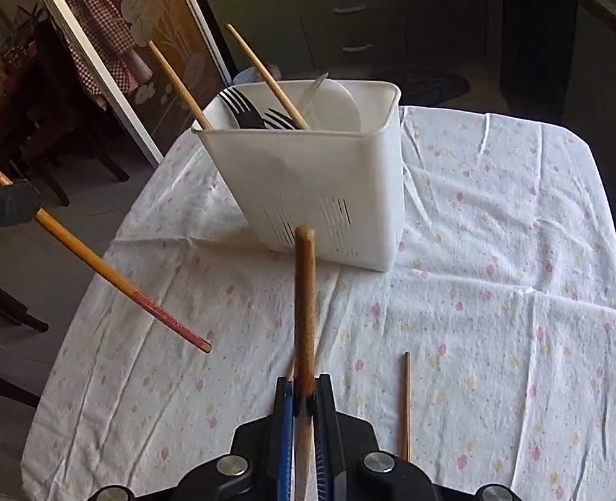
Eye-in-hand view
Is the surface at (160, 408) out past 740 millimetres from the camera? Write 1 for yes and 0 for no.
0

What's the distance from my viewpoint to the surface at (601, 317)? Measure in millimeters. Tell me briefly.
Somewhere near 259 millimetres.

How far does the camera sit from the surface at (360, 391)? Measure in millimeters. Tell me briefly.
It's about 283 millimetres away.

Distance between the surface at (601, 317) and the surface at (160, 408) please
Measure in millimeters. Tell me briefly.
409 millimetres or so.

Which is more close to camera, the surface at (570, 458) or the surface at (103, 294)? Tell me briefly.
Closer: the surface at (570, 458)

